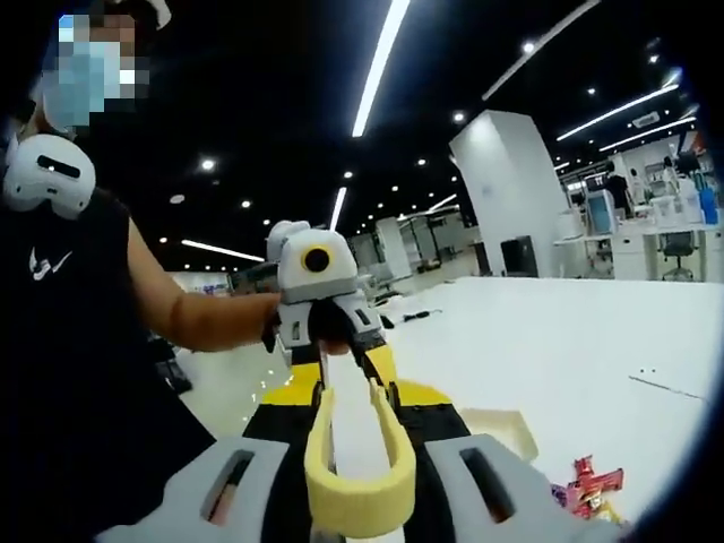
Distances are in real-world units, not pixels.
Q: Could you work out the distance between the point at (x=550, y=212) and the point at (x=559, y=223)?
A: 38 centimetres
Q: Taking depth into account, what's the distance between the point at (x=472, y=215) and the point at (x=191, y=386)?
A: 543 centimetres
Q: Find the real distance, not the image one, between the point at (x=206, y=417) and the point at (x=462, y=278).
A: 314 centimetres
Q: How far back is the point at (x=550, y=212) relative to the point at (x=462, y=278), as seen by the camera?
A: 38 centimetres
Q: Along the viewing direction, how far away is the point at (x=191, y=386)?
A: 304 centimetres
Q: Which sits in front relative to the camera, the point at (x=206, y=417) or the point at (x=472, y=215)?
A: the point at (x=206, y=417)
